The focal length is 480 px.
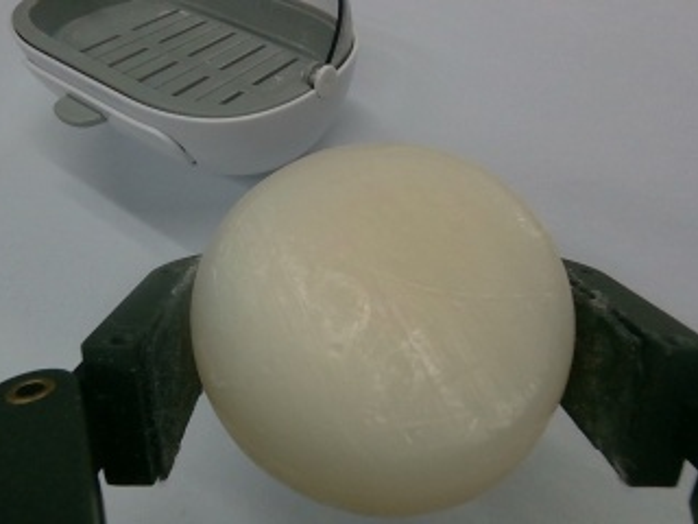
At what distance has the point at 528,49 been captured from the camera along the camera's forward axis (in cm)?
20.8

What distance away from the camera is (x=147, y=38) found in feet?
0.617

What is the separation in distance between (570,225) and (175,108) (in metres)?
0.137

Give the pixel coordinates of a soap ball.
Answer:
(380,328)

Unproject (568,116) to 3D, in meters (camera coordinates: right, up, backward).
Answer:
(0.086, 0.057, -0.189)

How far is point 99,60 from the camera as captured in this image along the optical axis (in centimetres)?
17.6

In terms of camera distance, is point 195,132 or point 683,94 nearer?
point 195,132

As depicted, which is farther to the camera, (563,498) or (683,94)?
(683,94)

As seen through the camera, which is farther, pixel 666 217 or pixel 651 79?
pixel 651 79

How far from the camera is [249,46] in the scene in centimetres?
18.8

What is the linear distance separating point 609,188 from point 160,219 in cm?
16.8

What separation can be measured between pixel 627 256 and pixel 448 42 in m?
0.122

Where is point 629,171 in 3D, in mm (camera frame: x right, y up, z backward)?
(101, 33, -174)

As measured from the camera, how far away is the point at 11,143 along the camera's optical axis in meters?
0.214

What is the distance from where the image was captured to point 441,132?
19.1cm

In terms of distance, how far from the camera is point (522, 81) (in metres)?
0.200

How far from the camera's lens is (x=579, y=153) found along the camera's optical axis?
0.590ft

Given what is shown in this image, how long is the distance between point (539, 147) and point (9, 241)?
21.4 centimetres
